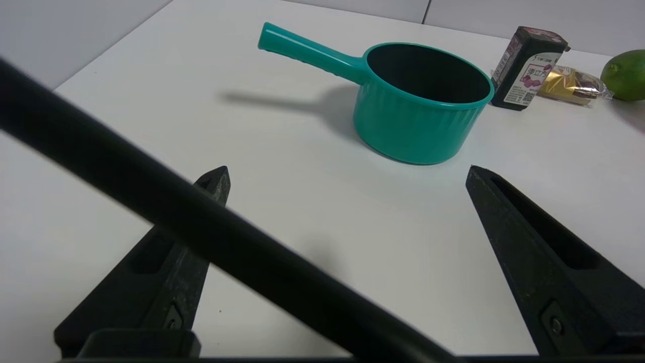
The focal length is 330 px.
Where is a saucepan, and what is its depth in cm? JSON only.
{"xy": [418, 123], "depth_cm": 24.8}
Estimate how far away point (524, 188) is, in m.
0.28
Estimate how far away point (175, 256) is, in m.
0.08
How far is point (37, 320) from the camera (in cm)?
15.7
